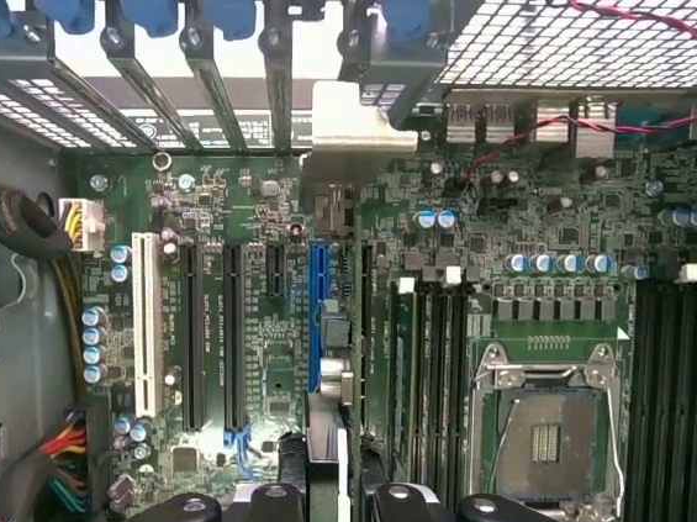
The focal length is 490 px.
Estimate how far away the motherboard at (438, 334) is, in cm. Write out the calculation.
Real size ≈ 27.0 cm
Edge pixels: (86, 344), (634, 330)
Size in the image = √((634 − 86)² + (344 − 330)²) = 548 px
Distance = focal length × real size ÷ size in the image = 490 × 27.0 ÷ 548 = 24.1 cm
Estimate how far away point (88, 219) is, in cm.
21.3
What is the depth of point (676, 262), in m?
0.235
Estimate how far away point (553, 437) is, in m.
0.245
